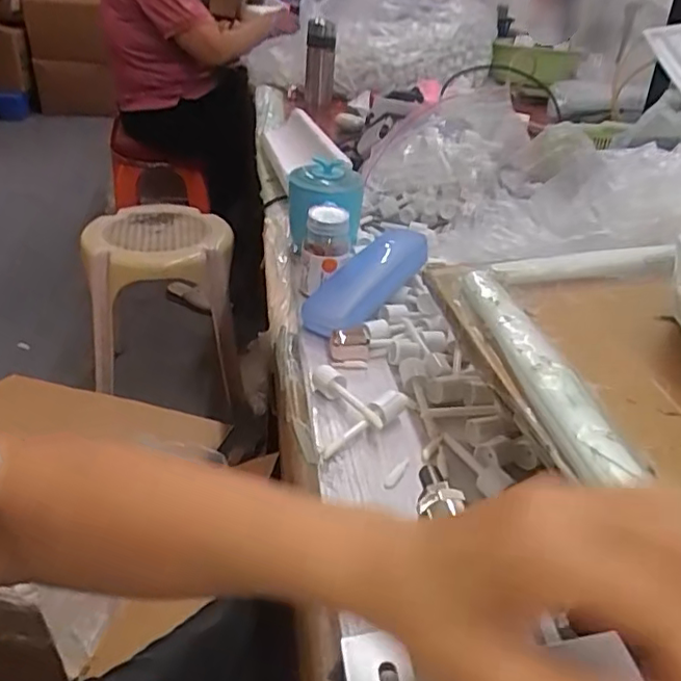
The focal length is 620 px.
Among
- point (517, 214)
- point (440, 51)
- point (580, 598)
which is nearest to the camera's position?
point (580, 598)

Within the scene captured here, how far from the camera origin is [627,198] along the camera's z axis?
0.540 metres

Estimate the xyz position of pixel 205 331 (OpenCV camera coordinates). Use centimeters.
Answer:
(-43.2, -3.0, 197.4)

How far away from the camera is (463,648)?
0.175 meters

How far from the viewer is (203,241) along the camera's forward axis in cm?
146.7

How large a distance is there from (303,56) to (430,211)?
1166 mm

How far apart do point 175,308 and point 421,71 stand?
3.515 ft

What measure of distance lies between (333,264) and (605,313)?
26.1cm

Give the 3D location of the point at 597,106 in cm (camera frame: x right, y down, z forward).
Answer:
(63.9, -58.2, 153.6)

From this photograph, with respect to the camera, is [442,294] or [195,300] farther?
[195,300]

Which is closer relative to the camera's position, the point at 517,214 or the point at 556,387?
the point at 556,387

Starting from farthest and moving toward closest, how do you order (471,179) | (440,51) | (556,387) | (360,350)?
(440,51), (471,179), (360,350), (556,387)

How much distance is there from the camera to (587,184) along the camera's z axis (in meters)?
0.574

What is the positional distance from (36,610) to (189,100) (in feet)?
5.728

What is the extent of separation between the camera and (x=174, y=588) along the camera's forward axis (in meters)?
0.261

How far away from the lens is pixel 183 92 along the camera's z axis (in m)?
2.007

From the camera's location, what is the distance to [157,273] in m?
1.364

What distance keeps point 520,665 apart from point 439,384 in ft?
1.057

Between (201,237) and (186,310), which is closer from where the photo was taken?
(201,237)

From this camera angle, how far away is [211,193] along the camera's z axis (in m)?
2.055

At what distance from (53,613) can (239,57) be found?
184.0cm

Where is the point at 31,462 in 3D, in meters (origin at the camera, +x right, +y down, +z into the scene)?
(-0.133, 0.053, 0.267)

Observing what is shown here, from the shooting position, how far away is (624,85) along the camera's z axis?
4.204 feet
